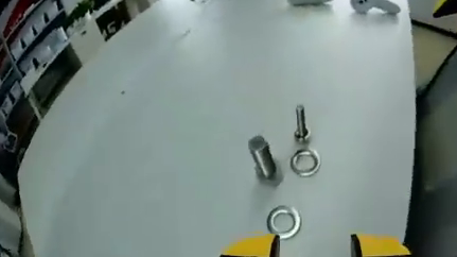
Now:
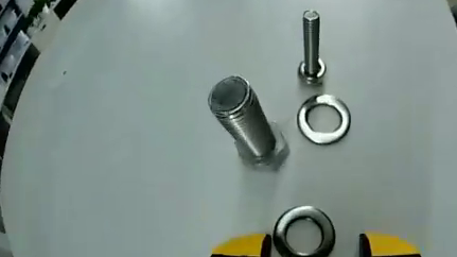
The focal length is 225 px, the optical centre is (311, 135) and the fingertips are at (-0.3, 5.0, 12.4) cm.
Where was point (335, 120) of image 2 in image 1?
[312, 164]
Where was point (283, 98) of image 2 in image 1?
[283, 144]
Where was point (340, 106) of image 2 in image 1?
[317, 157]
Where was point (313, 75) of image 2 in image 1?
[302, 137]
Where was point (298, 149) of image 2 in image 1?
[288, 176]
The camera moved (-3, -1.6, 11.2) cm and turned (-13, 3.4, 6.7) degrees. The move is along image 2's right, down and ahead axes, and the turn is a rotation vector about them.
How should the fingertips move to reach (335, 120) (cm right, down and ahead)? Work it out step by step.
Match in image 1: (312, 164)
Lens distortion: small
Corrected for the turn = (312, 164) rotated by (13, -3.4, -6.7) degrees = (299, 113)
Shift in x = 299 − 335 = -36 px
Pixels from centre = 299 − 311 = -12 px
Depth = (focal length × move right − pixels from centre × move ahead) ÷ shift = (225 × (-3) − (-12) × 11.2) ÷ (-36) = (-675 − (-134.4)) ÷ (-36) = -540.6 ÷ (-36) = 15.0 cm
Right of the camera = (x − centre x) × depth ÷ focal length = (335 − 311) × 15.0 ÷ 225 = 1.6 cm
Down from the camera = (y − centre y) × depth ÷ focal length = (120 − 135) × 15.0 ÷ 225 = -1.0 cm
Offset = (right, down, depth) − fingertips = (1.6, -1.0, 15.0) − (-0.3, 5.0, 12.4) = (1.9, -6.0, 2.6) cm
Would closing now pinch that exact spot? no
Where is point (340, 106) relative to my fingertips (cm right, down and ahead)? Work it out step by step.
Match in image 1: (317, 157)
Lens distortion: small
Corrected for the turn = (317, 157) rotated by (13, -3.4, -6.7) degrees = (303, 106)
Shift in x = 303 − 340 = -37 px
Pixels from centre = 303 − 311 = -8 px
Depth = (focal length × move right − pixels from centre × move ahead) ÷ shift = (225 × (-3) − (-8) × 11.2) ÷ (-37) = (-675 − (-89.6)) ÷ (-37) = -585.4 ÷ (-37) = 15.8 cm
Right of the camera = (x − centre x) × depth ÷ focal length = (340 − 311) × 15.8 ÷ 225 = 2.0 cm
Down from the camera = (y − centre y) × depth ÷ focal length = (106 − 135) × 15.8 ÷ 225 = -2.0 cm
Offset = (right, down, depth) − fingertips = (2.0, -2.0, 15.8) − (-0.3, 5.0, 12.4) = (2.3, -7.0, 3.4) cm
Would closing now pinch that exact spot? no
